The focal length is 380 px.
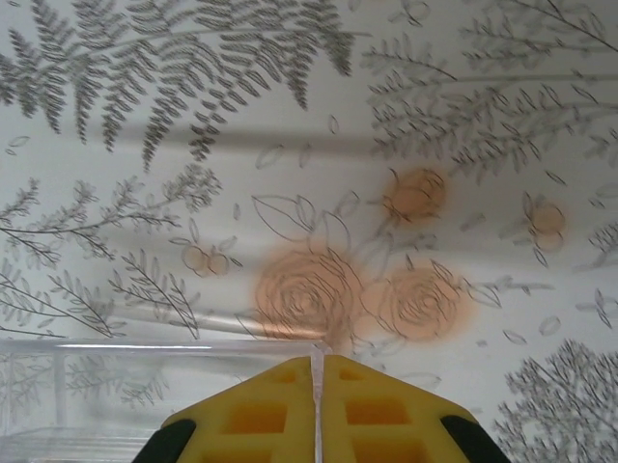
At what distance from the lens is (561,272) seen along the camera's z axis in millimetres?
129

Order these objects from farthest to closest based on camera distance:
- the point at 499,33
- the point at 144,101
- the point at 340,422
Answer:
the point at 144,101, the point at 499,33, the point at 340,422

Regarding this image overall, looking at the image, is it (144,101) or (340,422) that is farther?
(144,101)

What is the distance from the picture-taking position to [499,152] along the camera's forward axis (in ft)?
0.427

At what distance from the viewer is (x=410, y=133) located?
13.4cm

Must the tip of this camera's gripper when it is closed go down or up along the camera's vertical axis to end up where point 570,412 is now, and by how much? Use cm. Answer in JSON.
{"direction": "down", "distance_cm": 2.8}

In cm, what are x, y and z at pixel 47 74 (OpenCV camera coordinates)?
(-11.0, -6.5, 15.5)

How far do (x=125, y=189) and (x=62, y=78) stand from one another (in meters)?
0.054

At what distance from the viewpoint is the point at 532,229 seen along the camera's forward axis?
0.426 feet

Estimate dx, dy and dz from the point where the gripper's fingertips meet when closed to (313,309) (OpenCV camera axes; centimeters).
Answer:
(-0.1, -0.6, 4.9)

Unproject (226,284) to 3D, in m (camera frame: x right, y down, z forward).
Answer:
(-0.033, 0.021, 0.147)

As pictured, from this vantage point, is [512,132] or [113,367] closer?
[512,132]

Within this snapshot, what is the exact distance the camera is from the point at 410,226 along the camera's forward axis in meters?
0.136

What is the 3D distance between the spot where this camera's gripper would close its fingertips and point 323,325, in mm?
49

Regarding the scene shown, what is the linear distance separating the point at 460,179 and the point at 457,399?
8.0 cm

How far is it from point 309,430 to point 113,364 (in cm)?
13.0

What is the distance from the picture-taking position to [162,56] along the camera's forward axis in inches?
5.77

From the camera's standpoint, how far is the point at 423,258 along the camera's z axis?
0.136m

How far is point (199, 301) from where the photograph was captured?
149 millimetres

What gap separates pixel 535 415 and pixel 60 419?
19.3 cm

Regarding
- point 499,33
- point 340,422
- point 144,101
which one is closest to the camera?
point 340,422

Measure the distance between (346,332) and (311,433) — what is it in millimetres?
82

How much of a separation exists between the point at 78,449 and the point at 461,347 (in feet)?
0.551

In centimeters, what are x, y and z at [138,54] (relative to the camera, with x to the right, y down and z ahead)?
(-6.9, -7.0, 14.8)

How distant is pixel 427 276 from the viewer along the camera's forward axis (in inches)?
5.36

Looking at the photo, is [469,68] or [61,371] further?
[61,371]

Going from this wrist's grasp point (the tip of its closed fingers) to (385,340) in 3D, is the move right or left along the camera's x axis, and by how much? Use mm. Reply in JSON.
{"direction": "right", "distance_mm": 26}
